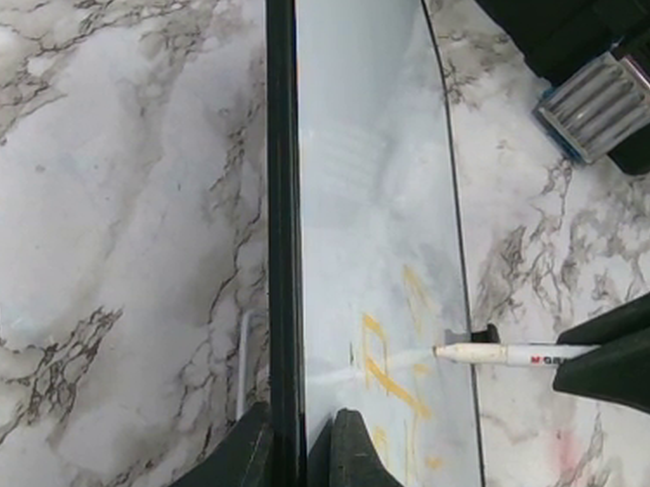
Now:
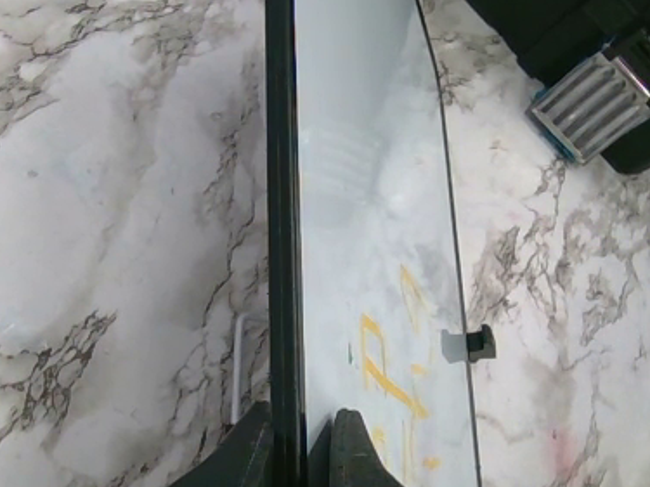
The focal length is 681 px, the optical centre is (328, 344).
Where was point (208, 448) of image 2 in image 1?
[212, 445]
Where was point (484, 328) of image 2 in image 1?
[490, 327]
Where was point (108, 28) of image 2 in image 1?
[116, 24]
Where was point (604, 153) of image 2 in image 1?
[610, 153]
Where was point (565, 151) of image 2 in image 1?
[572, 151]
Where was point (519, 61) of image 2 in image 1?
[526, 60]
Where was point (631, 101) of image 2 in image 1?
[639, 101]
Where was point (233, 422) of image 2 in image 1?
[236, 419]
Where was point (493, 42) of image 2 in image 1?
[500, 41]
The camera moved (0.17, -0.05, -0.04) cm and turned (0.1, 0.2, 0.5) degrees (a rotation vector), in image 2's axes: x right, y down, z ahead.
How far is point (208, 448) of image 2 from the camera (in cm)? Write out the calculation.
Match in image 1: (212, 445)
Lens distortion: small
With the camera's turn undone = (212, 445) rotated by (-0.1, -0.2, -0.5) degrees = (210, 447)
Shift in x = 210 - 208 = 2 px, too small to triangulate
Depth by eye ≈ 34.4 cm
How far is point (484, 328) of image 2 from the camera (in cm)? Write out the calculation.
Match in image 1: (490, 327)
Lens distortion: small
With the camera's turn undone = (490, 327) rotated by (-0.1, -0.2, -0.5) degrees = (487, 327)
Shift in x = 487 - 484 = 3 px, too small to triangulate
Depth by eye ≈ 41.6 cm
